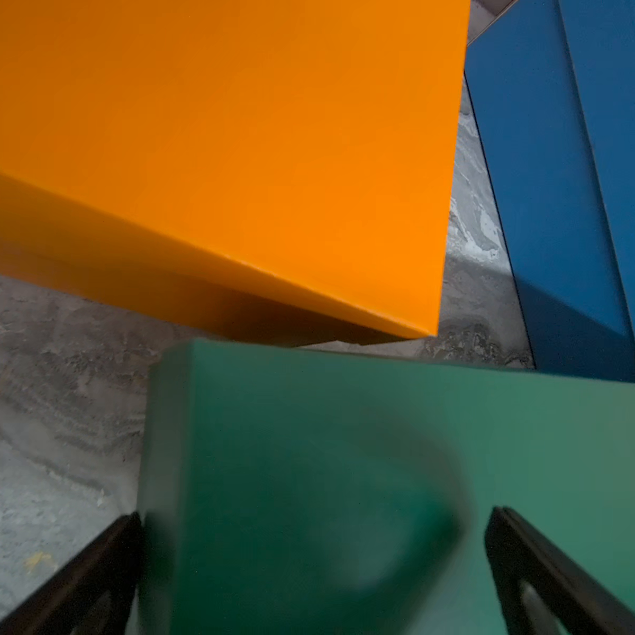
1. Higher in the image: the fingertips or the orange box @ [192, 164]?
the orange box @ [192, 164]
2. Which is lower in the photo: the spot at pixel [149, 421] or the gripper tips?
the gripper tips
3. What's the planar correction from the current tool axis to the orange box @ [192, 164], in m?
left by 0.026 metres / up by 0.082 metres
